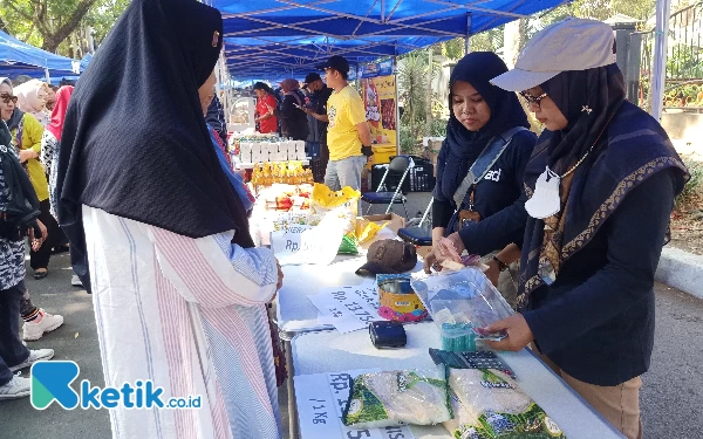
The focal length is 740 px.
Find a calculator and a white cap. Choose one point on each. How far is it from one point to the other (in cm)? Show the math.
Calculator: pixel (486, 362), depth ≈ 157.7 cm
White cap: pixel (560, 53), depth ≈ 158.5 cm
Offset across the image ≈ 68.0 cm
Depth offset = 158.5 − 157.7 = 0.8 cm
Total distance = √(offset across the image² + depth offset²) = √(68.0² + 0.8²) = 68.0 cm
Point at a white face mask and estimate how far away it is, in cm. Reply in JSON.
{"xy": [545, 196], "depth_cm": 166.2}
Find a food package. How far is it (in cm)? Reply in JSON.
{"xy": [398, 399], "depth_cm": 144.7}
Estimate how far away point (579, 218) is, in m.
1.56
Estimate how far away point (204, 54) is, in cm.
153.3
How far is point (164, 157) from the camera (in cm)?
133.9
